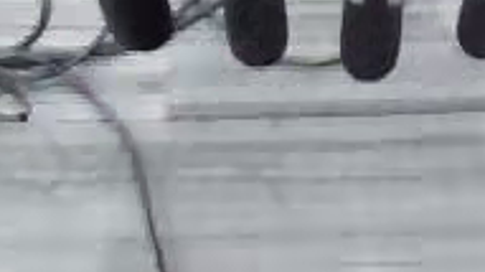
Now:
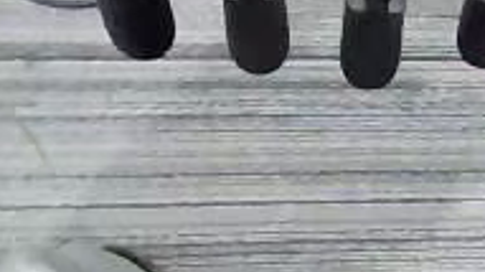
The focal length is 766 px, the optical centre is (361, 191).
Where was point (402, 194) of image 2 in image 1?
out of view
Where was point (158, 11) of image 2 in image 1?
on the gripper
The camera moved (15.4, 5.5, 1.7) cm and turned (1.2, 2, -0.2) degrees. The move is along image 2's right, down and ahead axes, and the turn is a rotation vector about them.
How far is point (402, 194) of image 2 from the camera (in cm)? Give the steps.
In image 1: out of view, so can't triangulate
Depth by eye ≈ 56.4 cm
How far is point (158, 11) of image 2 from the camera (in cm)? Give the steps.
In image 1: it moves with the camera, so can't triangulate
Depth by eye ≈ 18.4 cm
